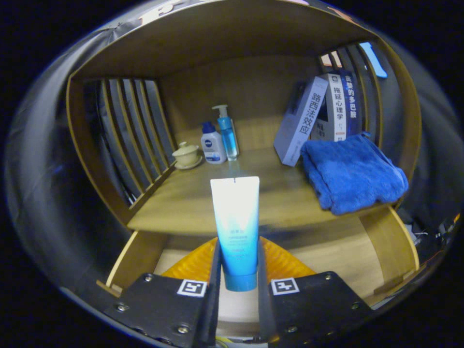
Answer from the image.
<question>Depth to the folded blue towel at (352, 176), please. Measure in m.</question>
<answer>About 0.182m.</answer>
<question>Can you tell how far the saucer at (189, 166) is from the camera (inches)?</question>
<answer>Approximately 17.0in.</answer>
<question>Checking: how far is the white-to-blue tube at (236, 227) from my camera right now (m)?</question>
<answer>Its depth is about 0.119m.</answer>
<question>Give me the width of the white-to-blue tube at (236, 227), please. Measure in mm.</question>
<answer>The white-to-blue tube at (236, 227): about 33mm.</answer>
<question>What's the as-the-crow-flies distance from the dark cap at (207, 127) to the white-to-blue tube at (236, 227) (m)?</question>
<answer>Around 0.344m.</answer>
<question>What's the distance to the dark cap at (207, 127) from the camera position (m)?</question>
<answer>Around 0.387m.</answer>
